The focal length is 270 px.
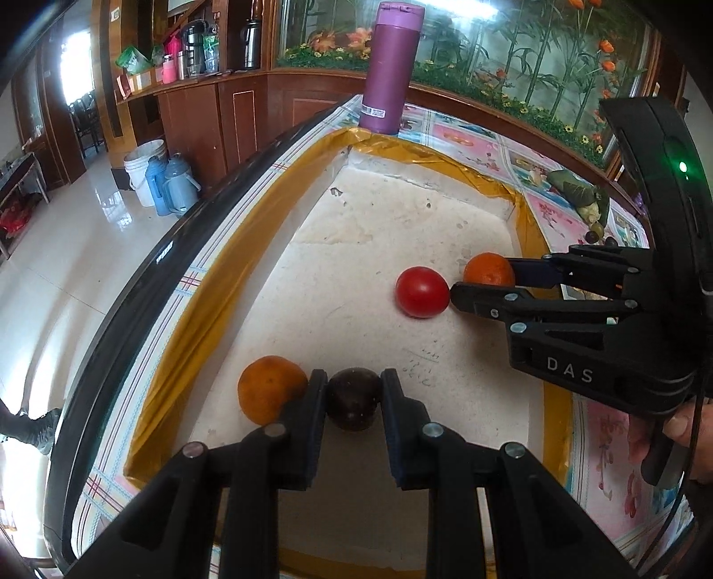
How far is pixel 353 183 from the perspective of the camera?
0.757 feet

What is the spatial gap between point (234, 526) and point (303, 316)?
4.74 inches

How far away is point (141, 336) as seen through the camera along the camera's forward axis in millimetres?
131

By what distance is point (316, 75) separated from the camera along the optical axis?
878 millimetres

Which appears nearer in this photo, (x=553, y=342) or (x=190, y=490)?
(x=190, y=490)

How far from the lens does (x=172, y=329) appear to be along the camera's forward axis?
0.137 meters

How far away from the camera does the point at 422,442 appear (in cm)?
7.2

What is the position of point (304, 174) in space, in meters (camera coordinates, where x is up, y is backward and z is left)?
(0.092, -0.172, 0.033)

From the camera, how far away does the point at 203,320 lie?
0.107 meters

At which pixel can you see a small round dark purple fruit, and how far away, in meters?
[355, 398], 0.106 meters

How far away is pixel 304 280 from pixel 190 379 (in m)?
0.091

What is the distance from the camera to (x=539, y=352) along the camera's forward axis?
0.081 m

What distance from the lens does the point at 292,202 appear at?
170 mm

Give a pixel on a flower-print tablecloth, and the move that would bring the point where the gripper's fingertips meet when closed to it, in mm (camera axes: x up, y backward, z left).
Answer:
[463,133], offset (344, -257, -199)

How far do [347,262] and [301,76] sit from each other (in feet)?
4.081

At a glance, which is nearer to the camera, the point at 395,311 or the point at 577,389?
the point at 577,389

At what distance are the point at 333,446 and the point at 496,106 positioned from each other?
4.461ft

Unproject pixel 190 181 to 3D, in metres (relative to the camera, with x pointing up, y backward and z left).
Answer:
(0.657, -1.137, 0.840)

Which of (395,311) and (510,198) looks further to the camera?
(510,198)

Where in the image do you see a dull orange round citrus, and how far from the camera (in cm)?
(267, 394), 10.1 cm

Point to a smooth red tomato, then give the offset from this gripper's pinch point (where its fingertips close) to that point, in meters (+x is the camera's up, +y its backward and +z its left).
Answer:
(422, 291), offset (0.043, -0.016, -0.039)
